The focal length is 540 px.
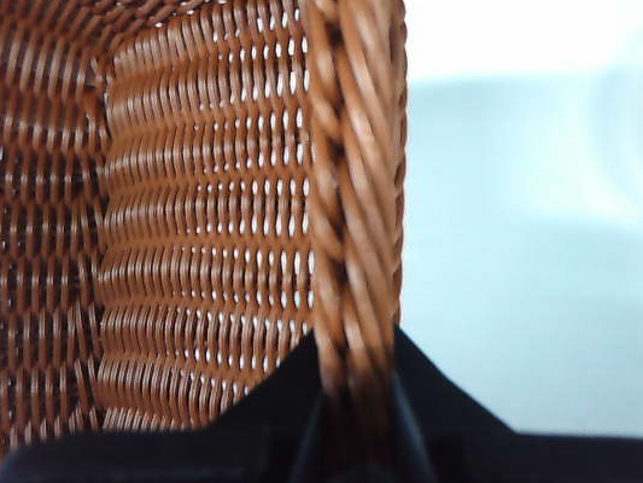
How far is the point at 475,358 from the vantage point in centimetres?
31.3

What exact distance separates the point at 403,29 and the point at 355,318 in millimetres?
79

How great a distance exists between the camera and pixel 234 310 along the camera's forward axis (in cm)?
20.8

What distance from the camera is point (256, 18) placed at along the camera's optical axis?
20.3 centimetres

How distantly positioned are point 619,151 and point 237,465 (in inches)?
13.19

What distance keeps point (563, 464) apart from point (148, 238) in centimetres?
21.0

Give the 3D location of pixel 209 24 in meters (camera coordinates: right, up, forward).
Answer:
(-0.044, 0.086, 0.217)

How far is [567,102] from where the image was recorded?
13.77 inches

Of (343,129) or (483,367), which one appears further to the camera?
(483,367)

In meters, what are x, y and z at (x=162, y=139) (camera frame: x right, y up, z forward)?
(-0.068, 0.044, 0.235)

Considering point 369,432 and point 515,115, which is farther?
point 515,115

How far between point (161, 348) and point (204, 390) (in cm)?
2.9

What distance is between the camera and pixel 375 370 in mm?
103

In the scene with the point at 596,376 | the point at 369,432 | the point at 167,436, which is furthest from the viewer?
the point at 596,376

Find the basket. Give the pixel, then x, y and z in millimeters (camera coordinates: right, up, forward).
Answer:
(176, 210), at (-59, 13, 228)

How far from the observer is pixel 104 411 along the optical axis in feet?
0.848

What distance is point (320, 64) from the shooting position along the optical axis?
104mm

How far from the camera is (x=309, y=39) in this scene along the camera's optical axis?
0.106m
